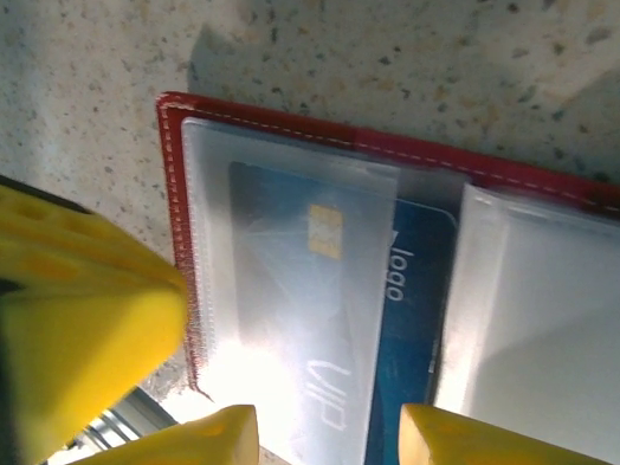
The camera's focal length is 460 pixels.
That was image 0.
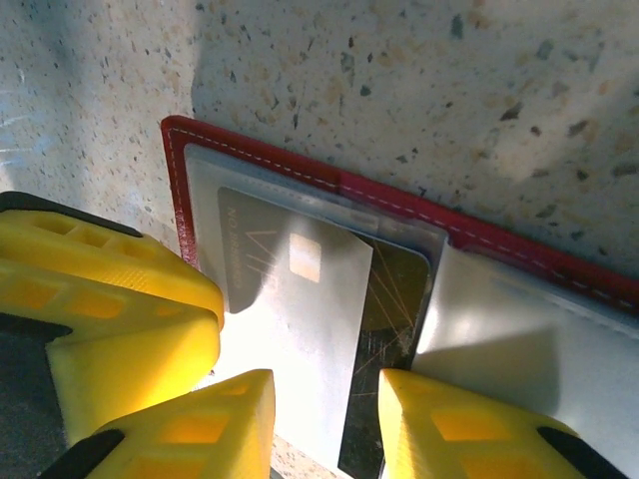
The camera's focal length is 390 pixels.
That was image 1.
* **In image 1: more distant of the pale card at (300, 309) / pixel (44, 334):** pale card at (300, 309)
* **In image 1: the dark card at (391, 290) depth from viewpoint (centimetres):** 8.0
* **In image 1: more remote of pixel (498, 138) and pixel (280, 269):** pixel (280, 269)
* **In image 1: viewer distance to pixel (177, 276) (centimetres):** 10.9
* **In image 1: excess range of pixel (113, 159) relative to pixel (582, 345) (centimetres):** 8.9
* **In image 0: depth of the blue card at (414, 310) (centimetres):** 9.0
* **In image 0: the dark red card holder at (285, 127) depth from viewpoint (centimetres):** 10.1
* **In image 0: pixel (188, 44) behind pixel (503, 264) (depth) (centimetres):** 4.1
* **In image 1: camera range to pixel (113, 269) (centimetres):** 10.4
